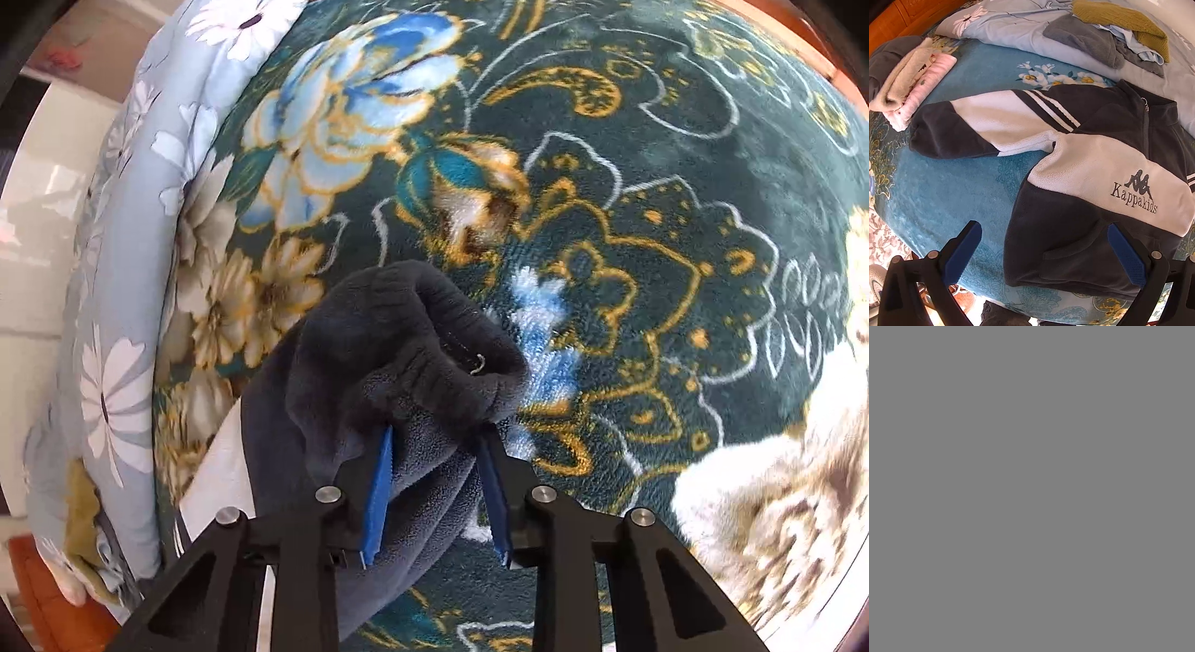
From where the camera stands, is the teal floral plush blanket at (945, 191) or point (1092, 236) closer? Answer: point (1092, 236)
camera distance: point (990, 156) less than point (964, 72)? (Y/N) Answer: Y
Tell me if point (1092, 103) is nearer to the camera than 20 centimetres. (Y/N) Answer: N
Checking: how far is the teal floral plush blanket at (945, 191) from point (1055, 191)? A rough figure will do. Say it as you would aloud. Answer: twenty-one centimetres
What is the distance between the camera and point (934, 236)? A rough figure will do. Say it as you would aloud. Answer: twenty-five centimetres
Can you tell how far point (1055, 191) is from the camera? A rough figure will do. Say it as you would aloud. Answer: twenty-one centimetres
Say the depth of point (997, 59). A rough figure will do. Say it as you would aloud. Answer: thirty-three centimetres
